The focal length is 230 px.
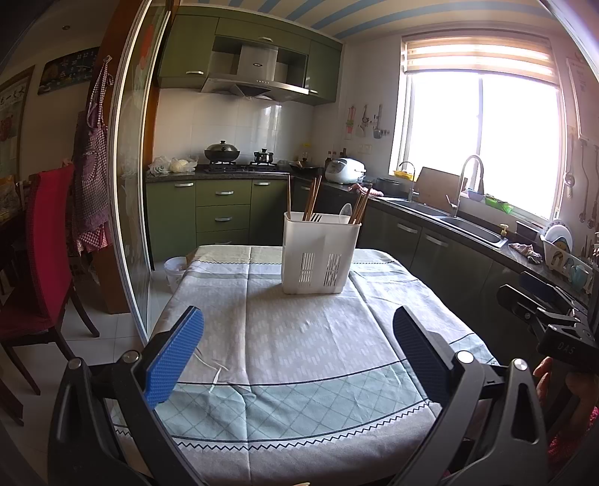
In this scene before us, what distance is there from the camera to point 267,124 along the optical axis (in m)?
2.19

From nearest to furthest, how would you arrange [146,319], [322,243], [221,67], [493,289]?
[322,243]
[493,289]
[146,319]
[221,67]

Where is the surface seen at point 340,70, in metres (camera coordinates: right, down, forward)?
(0.451, -1.827, 1.877)

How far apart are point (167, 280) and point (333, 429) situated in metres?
1.77

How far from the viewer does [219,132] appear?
6.522ft

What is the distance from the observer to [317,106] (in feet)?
7.55

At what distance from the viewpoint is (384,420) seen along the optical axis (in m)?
0.21

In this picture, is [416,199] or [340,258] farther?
[416,199]

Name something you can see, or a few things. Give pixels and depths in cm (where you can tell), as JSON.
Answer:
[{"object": "clothed table", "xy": [299, 336], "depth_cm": 35.5}, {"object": "small white bin", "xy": [175, 270], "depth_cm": 141.6}, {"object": "red chair", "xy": [45, 246]}, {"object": "glass sliding door", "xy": [131, 209]}, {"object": "spoon", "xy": [344, 212], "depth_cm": 47.6}, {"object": "white slotted utensil holder", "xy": [320, 254], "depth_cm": 43.6}]

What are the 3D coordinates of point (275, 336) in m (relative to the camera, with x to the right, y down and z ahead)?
(-0.035, 0.147, 0.348)

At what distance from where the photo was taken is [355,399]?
0.25m

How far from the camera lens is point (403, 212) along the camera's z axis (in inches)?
43.23

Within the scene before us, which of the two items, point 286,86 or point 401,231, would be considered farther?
point 286,86

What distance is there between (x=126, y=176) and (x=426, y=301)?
4.342 ft

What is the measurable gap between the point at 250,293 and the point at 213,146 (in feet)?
5.67

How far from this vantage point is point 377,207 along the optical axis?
1.25 m

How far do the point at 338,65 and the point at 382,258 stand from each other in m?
2.28

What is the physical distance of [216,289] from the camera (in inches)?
17.51
